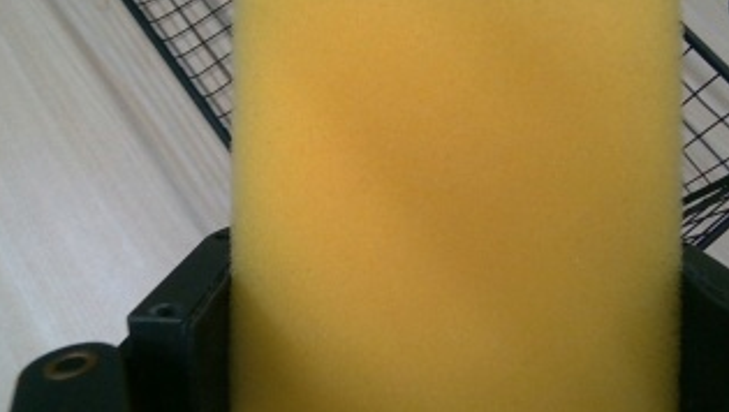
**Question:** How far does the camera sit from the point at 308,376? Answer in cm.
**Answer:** 7 centimeters

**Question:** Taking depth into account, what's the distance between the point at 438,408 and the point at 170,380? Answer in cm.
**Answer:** 4 centimeters

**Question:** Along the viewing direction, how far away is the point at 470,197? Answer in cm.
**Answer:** 7 centimeters

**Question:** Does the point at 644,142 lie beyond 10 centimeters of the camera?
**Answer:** No

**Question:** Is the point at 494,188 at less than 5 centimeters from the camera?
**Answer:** No

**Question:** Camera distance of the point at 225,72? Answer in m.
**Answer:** 0.25 meters

